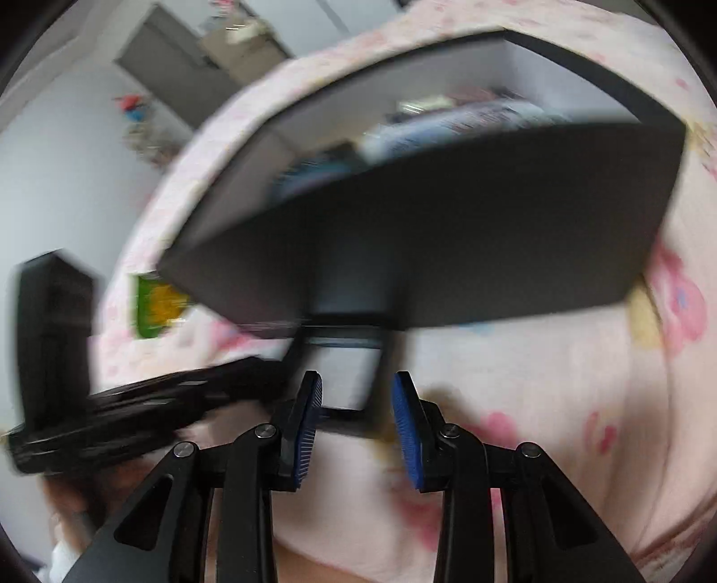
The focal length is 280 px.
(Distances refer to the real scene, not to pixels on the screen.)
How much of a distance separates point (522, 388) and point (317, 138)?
322 millimetres

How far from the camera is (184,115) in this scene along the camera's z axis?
6.262ft

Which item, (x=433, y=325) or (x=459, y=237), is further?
(x=433, y=325)

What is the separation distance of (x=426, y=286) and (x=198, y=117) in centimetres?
308.3

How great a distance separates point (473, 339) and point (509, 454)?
8.3 centimetres

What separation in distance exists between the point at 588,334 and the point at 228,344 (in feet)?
0.882

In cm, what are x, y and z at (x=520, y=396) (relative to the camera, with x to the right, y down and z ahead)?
(8.1, 4.4, 11.4)

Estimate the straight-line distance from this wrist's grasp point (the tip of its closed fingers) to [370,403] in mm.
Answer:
20

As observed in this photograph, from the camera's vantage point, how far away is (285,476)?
62mm

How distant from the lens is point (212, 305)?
187mm

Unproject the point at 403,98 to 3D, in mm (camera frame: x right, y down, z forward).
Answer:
(50, -217, 226)

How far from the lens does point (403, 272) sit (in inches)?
4.74

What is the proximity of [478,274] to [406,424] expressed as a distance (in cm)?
7.0

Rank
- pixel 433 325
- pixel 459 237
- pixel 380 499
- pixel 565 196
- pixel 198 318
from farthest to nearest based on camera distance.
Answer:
pixel 198 318 → pixel 433 325 → pixel 380 499 → pixel 459 237 → pixel 565 196

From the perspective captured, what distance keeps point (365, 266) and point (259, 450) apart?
0.085 m

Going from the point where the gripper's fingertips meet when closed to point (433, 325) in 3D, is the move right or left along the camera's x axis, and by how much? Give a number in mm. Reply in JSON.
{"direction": "right", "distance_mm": 43}

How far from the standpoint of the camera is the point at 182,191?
700 millimetres

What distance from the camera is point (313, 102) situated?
24.2cm

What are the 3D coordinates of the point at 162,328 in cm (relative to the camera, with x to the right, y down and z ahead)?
(-28.7, 3.2, 33.7)

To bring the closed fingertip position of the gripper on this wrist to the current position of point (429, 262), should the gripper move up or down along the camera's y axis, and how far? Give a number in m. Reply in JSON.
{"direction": "up", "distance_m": 0.055}

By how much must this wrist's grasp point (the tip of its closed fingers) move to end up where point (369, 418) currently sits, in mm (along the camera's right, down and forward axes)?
(6, 23, 8)

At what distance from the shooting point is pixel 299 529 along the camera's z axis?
128 mm

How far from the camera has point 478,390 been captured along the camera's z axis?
0.126 metres

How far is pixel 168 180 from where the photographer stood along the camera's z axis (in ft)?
3.125

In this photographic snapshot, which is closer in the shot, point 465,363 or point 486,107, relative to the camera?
point 465,363

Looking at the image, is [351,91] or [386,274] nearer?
[386,274]

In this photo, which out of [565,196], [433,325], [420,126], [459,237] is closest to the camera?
[565,196]
